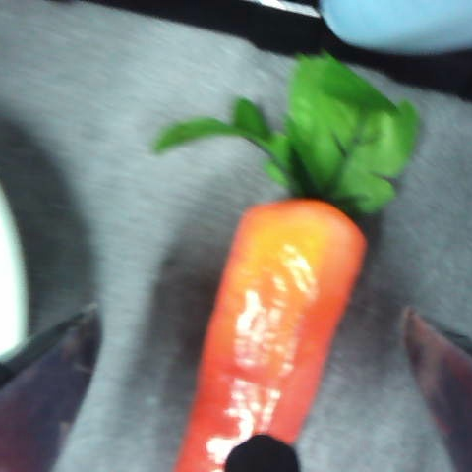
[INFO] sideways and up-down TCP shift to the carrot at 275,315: 0.006 metres right, 0.008 metres up
